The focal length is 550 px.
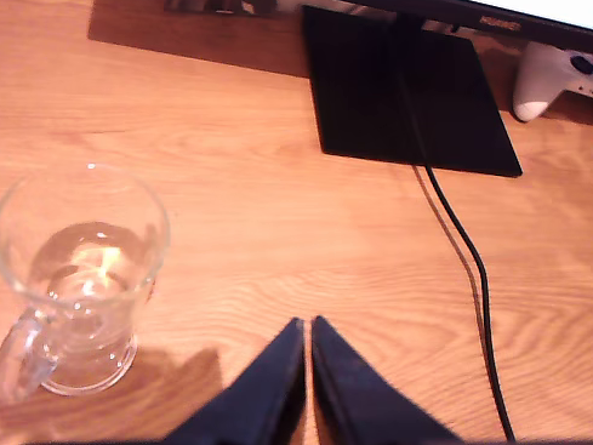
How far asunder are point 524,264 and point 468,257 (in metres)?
0.048

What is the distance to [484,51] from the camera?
1.952 ft

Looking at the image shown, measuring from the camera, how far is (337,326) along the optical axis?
1.137ft

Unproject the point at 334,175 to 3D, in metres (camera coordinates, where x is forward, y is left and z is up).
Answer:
(0.423, -0.029, 0.037)

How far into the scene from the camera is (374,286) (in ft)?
1.224

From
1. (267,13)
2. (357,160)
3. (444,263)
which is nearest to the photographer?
(444,263)

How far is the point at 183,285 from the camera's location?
13.04 inches

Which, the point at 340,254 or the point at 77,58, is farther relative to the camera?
the point at 77,58

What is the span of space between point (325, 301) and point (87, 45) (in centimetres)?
27.1

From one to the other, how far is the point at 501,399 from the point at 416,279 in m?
0.093

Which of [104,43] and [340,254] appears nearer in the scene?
[340,254]

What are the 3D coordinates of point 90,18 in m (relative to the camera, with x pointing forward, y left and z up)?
(0.443, 0.166, 0.165)

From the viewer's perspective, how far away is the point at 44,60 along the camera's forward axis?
15.86 inches

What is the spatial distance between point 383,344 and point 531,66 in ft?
1.136

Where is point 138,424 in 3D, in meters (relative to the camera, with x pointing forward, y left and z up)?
(0.279, 0.080, -0.103)

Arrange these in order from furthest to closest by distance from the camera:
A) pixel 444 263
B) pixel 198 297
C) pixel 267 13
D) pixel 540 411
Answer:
pixel 267 13
pixel 444 263
pixel 540 411
pixel 198 297

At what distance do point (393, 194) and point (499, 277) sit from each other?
0.100 meters

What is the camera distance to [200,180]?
15.03 inches

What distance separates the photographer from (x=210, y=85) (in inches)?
17.32

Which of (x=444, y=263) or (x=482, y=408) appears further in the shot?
(x=444, y=263)

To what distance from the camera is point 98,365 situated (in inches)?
11.10

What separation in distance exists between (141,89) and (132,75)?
16mm

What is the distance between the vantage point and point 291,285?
1.160 feet
